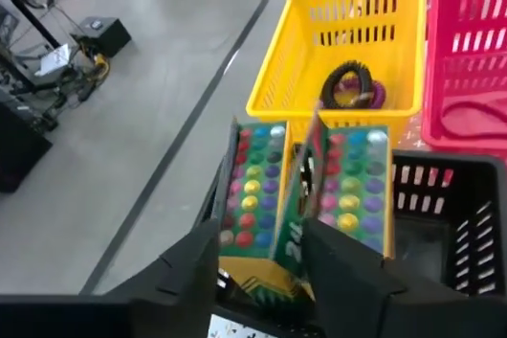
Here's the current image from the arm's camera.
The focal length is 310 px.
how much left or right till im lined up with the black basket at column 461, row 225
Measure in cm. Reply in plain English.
Roughly 12.8 centimetres right for the black basket at column 461, row 225.
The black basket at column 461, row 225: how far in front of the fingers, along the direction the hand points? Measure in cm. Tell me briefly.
6.9 centimetres forward.
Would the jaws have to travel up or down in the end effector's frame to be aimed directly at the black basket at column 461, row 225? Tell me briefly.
Move the gripper down.
